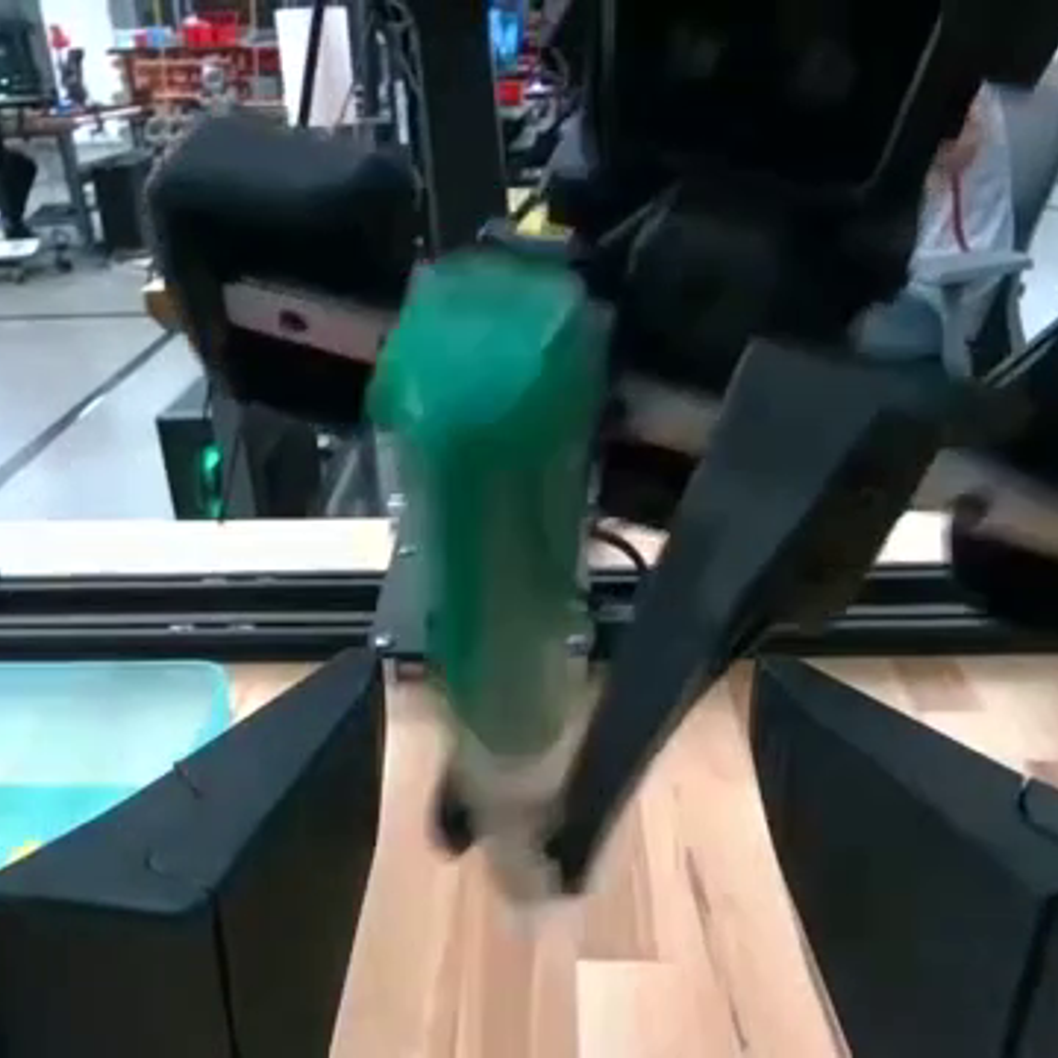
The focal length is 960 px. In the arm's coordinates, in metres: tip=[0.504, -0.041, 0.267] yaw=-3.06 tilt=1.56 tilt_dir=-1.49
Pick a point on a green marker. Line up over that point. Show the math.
Green marker: at (489, 501)
Spot straight below the gripper: (587, 768)
Offset right in the image ≈ -0.011 m
Offset up in the image ≈ -0.001 m
Image right, in the arm's axes = (cos(yaw), sin(yaw)) = (cos(-3.06), sin(-3.06)) = (-0.997, -0.082)
Image up, in the arm's axes = (-sin(yaw), cos(yaw)) = (0.082, -0.997)
Move = offset right * image right + offset up * image up = -0.011 * (-0.997, -0.082) + (-0.001) * (0.082, -0.997) = (0.011, 0.002) m
Goal = tip + move = (0.504, -0.041) + (0.011, 0.002) = (0.515, -0.039) m
Length of the move = sqrt(0.011^2 + 0.002^2) = 0.011 m
Already lined up (within 0.02 m)? 0.011 < 0.02, so yes
